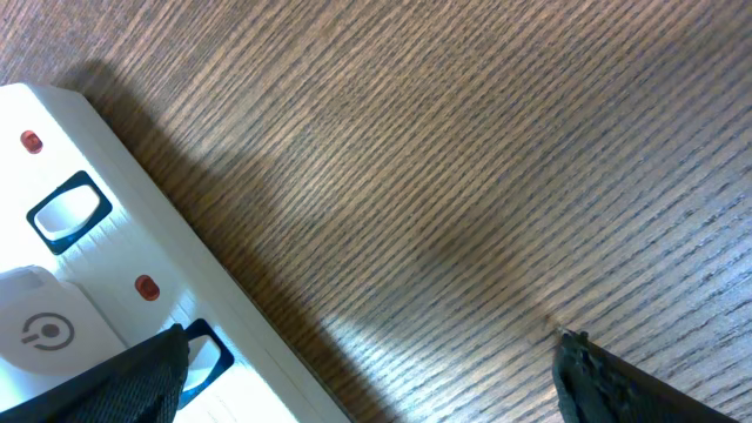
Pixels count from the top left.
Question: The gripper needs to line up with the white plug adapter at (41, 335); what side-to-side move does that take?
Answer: left by 69 millimeters

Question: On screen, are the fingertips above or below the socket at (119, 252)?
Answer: below

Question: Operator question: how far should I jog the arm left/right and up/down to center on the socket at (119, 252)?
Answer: left by 69 millimeters and up by 18 millimeters

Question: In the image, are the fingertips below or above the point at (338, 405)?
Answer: above

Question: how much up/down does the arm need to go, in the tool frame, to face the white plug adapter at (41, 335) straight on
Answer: up by 14 millimeters

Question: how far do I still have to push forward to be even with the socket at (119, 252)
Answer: about 17 millimeters

